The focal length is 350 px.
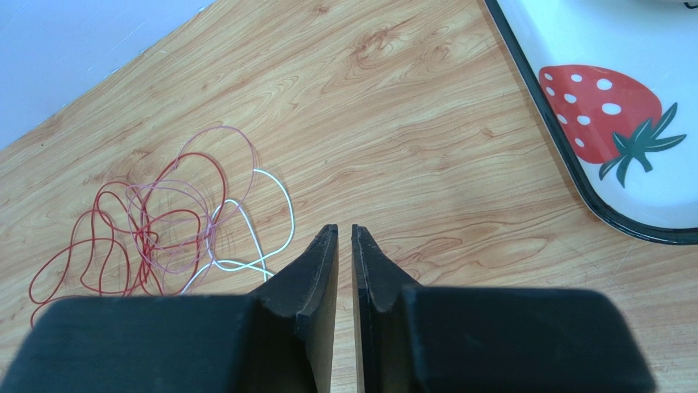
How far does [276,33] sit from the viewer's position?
0.35m

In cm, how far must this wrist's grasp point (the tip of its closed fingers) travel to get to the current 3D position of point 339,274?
13.5

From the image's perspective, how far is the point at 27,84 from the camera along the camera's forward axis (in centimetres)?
44.3

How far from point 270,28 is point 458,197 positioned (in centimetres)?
25.1

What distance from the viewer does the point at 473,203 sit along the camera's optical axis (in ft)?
0.80

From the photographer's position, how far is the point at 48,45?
0.40 meters

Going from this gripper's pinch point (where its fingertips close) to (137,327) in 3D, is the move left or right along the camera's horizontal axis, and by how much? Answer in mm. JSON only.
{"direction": "left", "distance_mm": 18}

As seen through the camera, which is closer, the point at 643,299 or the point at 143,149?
the point at 643,299

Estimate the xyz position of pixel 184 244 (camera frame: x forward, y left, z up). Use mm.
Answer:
(353, 161, -50)

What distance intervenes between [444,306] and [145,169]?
436 mm

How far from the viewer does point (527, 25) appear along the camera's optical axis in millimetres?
238

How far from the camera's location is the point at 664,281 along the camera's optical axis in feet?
0.64

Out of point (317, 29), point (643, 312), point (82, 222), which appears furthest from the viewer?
point (82, 222)

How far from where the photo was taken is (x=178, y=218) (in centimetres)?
36.4

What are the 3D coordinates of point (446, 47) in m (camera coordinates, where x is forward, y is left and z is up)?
(0.269, -0.078, 0.114)

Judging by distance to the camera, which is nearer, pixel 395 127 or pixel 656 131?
pixel 656 131

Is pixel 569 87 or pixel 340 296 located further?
pixel 340 296

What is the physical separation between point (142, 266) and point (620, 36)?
0.45 m

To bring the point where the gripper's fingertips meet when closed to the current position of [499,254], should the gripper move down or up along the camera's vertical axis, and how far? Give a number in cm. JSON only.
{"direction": "down", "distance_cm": 2.2}

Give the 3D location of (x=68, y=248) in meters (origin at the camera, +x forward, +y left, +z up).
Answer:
(0.437, 0.347, -0.067)

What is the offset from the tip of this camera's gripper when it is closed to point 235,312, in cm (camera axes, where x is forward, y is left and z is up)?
(-11.6, 1.0, 0.6)

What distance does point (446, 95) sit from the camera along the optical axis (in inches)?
10.36

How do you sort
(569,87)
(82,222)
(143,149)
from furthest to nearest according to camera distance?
(82,222) > (143,149) > (569,87)

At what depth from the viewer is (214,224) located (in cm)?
34.0

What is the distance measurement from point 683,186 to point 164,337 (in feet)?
0.86

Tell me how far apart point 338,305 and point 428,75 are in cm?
19.1

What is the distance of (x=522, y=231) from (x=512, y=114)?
0.08 meters
